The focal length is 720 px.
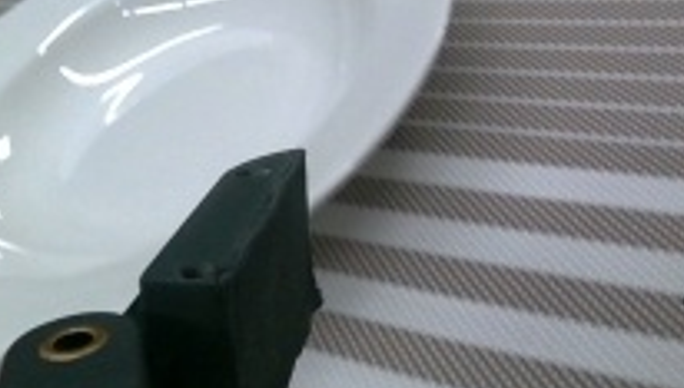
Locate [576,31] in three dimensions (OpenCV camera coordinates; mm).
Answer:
(77, -53, 226)

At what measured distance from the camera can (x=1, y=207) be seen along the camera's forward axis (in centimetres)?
26.6

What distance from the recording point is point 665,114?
0.19 meters

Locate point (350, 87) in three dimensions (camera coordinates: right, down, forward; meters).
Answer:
(0.003, -0.030, 0.203)

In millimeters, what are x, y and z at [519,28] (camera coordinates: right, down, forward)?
(61, -57, 238)

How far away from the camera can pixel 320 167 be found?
185mm

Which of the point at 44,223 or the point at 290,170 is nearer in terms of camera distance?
the point at 290,170

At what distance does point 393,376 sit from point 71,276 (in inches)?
3.83

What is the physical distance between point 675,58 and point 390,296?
0.11 meters

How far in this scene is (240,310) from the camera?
7.5 cm

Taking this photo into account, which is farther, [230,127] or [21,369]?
[230,127]

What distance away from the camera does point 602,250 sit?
0.17 meters

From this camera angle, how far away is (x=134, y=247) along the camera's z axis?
0.24m

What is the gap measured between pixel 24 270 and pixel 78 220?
1.25 inches

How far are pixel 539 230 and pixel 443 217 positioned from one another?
0.03 meters

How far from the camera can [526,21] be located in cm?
24.0

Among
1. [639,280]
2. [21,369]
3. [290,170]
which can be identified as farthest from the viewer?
[639,280]

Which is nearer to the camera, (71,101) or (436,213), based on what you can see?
(436,213)

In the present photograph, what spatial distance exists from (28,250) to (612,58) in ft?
0.64

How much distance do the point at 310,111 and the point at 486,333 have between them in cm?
10.3

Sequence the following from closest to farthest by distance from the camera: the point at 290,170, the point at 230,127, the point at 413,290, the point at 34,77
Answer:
the point at 290,170 → the point at 413,290 → the point at 230,127 → the point at 34,77

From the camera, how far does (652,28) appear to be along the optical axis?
212 millimetres

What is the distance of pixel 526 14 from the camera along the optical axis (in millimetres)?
241
